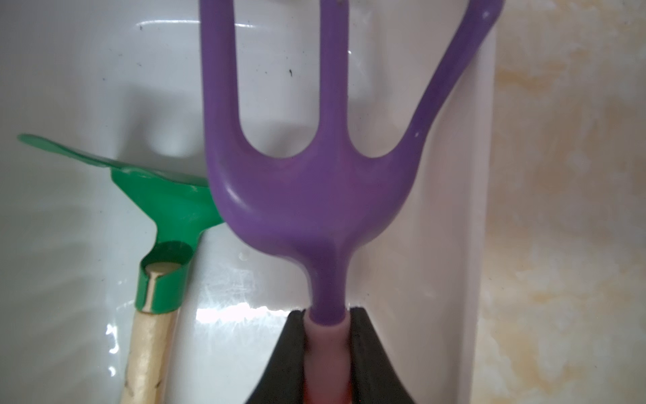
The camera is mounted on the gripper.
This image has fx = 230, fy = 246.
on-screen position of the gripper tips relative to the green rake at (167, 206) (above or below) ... below
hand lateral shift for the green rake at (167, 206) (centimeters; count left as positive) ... 6.9
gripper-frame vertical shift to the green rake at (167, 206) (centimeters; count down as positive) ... -4.1
